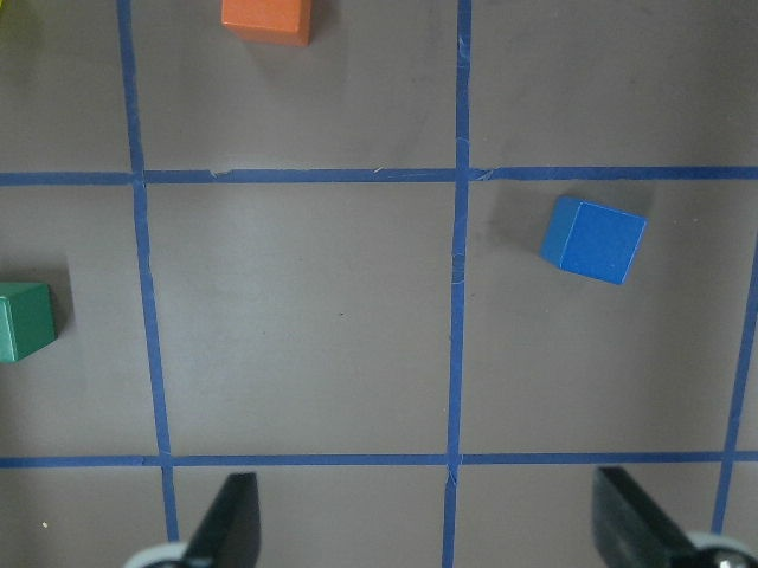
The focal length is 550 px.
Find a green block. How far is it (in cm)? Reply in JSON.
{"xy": [27, 328], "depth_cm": 40.9}
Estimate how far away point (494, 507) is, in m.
0.482
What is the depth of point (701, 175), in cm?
41.8
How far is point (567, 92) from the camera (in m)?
0.404
